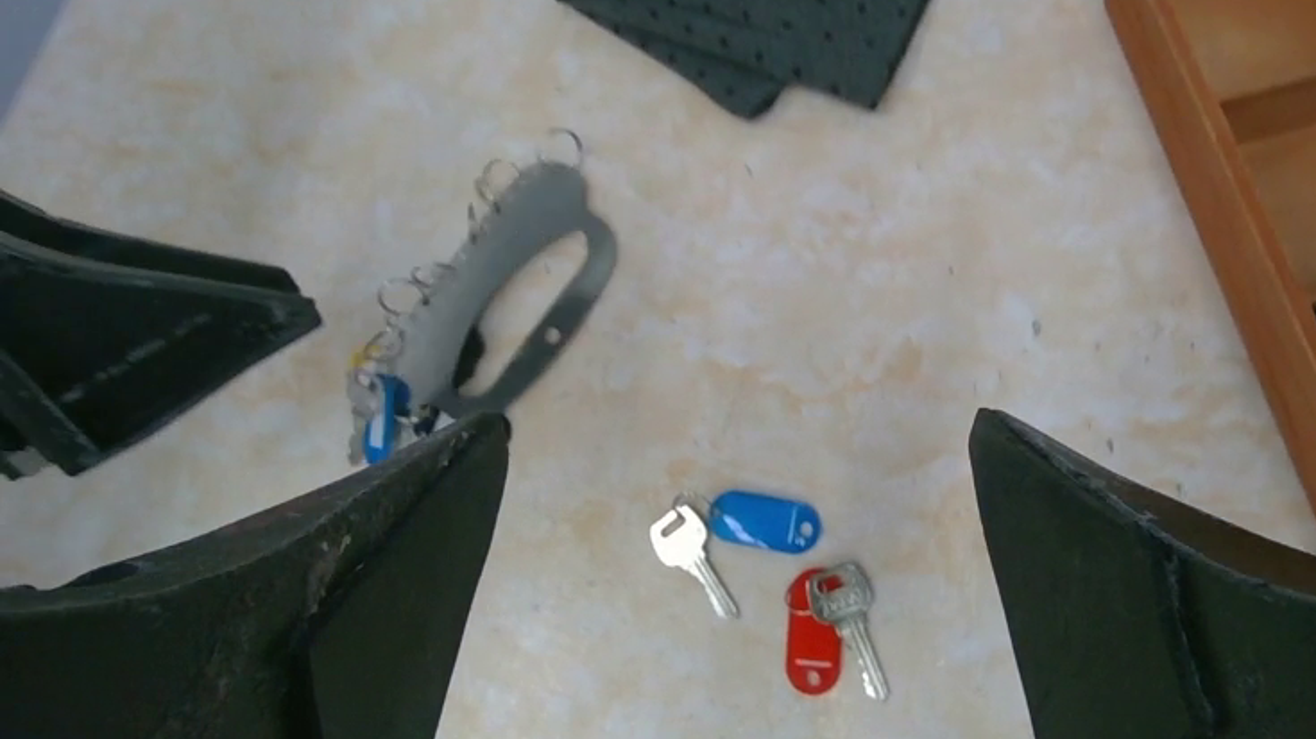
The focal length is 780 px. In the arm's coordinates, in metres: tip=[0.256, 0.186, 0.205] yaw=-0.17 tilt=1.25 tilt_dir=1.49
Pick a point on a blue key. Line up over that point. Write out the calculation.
Blue key: at (761, 521)
Going straight down, the gripper lands at: (868, 530)
Error right in the image ≈ -0.044 m
Error up in the image ≈ 0.005 m
Image right, in the arm's axes = (cos(yaw), sin(yaw)) = (cos(-0.17), sin(-0.17)) = (0.986, -0.169)
Image up, in the arm's axes = (-sin(yaw), cos(yaw)) = (0.169, 0.986)
Move = error right × image right + error up × image up = -0.044 × (0.986, -0.169) + 0.005 × (0.169, 0.986) = (-0.043, 0.012) m
New position = tip + move = (0.256, 0.186) + (-0.043, 0.012) = (0.213, 0.198) m
Distance to move = √((-0.043)² + 0.012²) = 0.045 m
Lined up already (within 0.02 m)? 0.045 ≥ 0.02, so no
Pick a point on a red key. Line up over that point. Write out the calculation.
Red key: at (813, 646)
Going straight down, the gripper lands at: (868, 530)
Error right in the image ≈ -0.025 m
Error up in the image ≈ -0.045 m
Image right, in the arm's axes = (cos(yaw), sin(yaw)) = (cos(-0.17), sin(-0.17)) = (0.986, -0.169)
Image up, in the arm's axes = (-sin(yaw), cos(yaw)) = (0.169, 0.986)
Move = error right × image right + error up × image up = -0.025 × (0.986, -0.169) + (-0.045) × (0.169, 0.986) = (-0.032, -0.040) m
New position = tip + move = (0.256, 0.186) + (-0.032, -0.040) = (0.224, 0.146) m
Distance to move = √((-0.032)² + (-0.040)²) = 0.051 m
Lined up already (within 0.02 m)? 0.051 ≥ 0.02, so no
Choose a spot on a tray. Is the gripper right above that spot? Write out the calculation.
Tray: at (1315, 2)
Going straight down, the gripper lands at: (868, 530)
Error right in the image ≈ 0.209 m
Error up in the image ≈ 0.215 m
Image right, in the arm's axes = (cos(yaw), sin(yaw)) = (cos(-0.17), sin(-0.17)) = (0.986, -0.169)
Image up, in the arm's axes = (-sin(yaw), cos(yaw)) = (0.169, 0.986)
Move = error right × image right + error up × image up = 0.209 × (0.986, -0.169) + 0.215 × (0.169, 0.986) = (0.242, 0.177) m
New position = tip + move = (0.256, 0.186) + (0.242, 0.177) = (0.498, 0.363) m
Distance to move = √(0.242² + 0.177²) = 0.300 m
Lined up (within 0.02 m)? 0.300 ≥ 0.02, so no
